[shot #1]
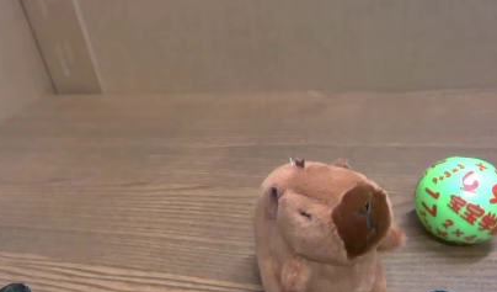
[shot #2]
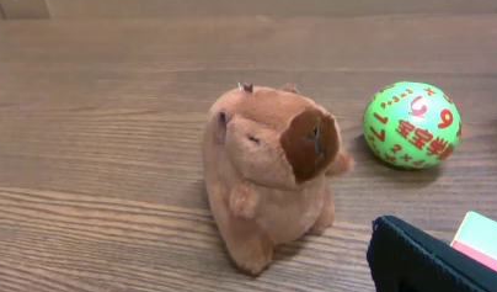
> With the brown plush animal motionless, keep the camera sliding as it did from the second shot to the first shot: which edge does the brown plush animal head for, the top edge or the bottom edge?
The bottom edge.
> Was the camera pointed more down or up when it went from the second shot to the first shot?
Up.
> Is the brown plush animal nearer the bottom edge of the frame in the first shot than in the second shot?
Yes.
